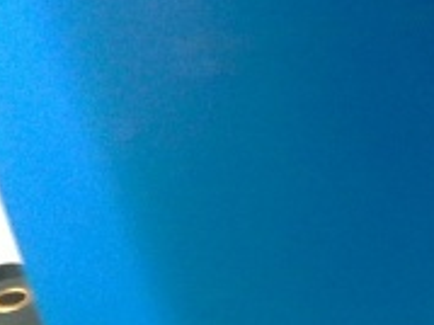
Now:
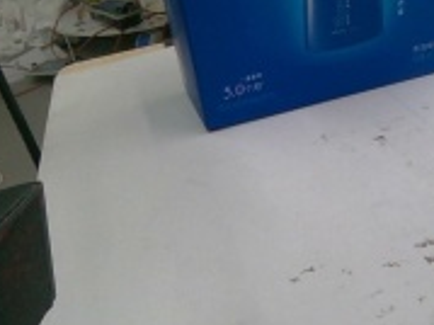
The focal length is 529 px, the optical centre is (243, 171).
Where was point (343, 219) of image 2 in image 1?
out of view
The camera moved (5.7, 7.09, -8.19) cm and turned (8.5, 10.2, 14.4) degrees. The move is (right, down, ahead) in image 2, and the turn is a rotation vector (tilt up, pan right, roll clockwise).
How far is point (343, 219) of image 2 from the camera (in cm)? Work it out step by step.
Match in image 1: out of view, so can't triangulate
Depth ≈ 32.0 cm
